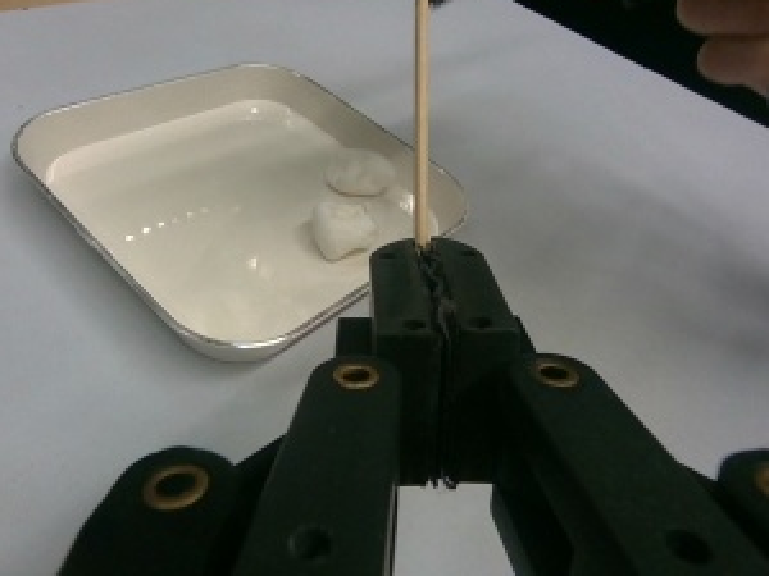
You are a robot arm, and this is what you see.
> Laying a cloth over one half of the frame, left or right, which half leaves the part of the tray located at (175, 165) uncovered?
right
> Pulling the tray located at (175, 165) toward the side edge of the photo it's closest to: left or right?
left
